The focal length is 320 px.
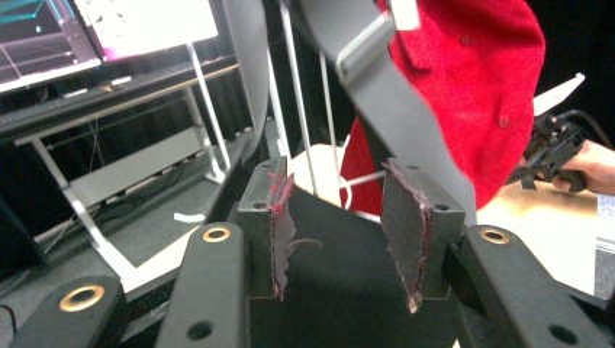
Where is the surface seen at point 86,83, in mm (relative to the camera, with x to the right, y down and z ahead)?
(-1056, -435, 1489)

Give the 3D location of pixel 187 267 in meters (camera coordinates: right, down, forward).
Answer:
(-0.024, 0.018, 0.062)

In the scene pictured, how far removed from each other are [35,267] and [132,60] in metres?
1.105

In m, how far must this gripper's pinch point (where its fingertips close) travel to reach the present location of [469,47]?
0.184

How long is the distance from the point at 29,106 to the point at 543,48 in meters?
1.758

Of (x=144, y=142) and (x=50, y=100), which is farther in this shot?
(x=144, y=142)

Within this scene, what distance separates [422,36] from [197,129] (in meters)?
1.878

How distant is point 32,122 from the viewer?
35.54 inches

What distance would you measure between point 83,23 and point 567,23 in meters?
1.860

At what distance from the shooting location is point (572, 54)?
997mm

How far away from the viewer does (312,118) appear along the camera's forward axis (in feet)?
5.835

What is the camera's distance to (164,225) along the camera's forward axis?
1769 millimetres

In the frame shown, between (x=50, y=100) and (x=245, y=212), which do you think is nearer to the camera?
(x=245, y=212)

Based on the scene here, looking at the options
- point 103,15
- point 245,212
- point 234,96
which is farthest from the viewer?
point 234,96

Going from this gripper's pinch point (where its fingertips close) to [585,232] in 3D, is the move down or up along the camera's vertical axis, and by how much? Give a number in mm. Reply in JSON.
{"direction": "down", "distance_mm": 77}

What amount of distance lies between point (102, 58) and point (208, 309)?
70.55 inches

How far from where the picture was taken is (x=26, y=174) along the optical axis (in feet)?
5.503

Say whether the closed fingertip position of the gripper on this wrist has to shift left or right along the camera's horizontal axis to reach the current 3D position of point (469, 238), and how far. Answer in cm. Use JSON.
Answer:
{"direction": "right", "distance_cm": 2.7}

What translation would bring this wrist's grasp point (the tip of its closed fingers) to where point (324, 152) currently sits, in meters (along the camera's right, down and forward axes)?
(0.033, -0.064, 0.715)

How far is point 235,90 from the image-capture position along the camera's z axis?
2625 millimetres

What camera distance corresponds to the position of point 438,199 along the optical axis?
79 mm

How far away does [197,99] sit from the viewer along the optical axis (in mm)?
2372

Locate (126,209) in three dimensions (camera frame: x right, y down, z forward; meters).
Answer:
(-1.141, 0.221, 1.977)

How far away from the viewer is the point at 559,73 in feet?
3.413

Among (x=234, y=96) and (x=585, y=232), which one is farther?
(x=234, y=96)

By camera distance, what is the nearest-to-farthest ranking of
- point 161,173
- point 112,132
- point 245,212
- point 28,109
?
point 245,212 < point 28,109 < point 112,132 < point 161,173

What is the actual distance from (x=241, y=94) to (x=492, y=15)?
2.615 meters
